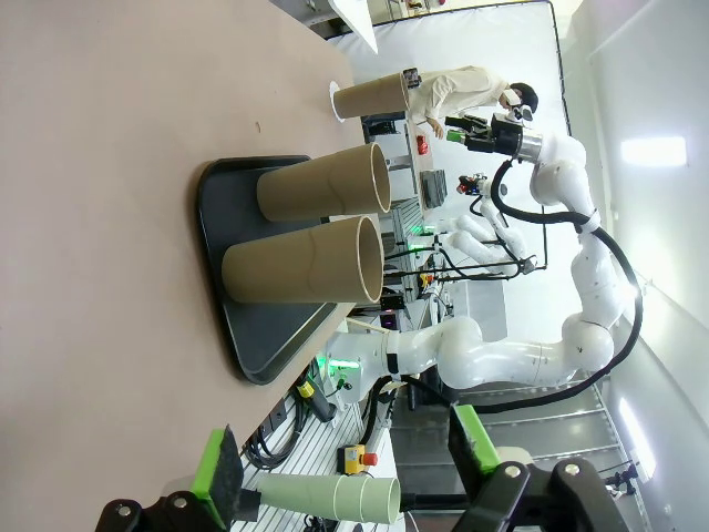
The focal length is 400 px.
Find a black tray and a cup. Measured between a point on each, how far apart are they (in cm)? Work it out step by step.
Black tray: pixel (264, 333), depth ≈ 48.8 cm
Cup: pixel (346, 182), depth ≈ 45.3 cm
Offset in the image plane ≈ 20.5 cm
Depth offset = 48.8 - 45.3 = 3.5 cm
Total distance = √(offset in the image plane² + depth offset²) = √(20.5² + 3.5²) = 20.8 cm
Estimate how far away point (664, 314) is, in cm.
291.9
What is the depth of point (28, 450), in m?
0.183
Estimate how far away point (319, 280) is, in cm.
37.4
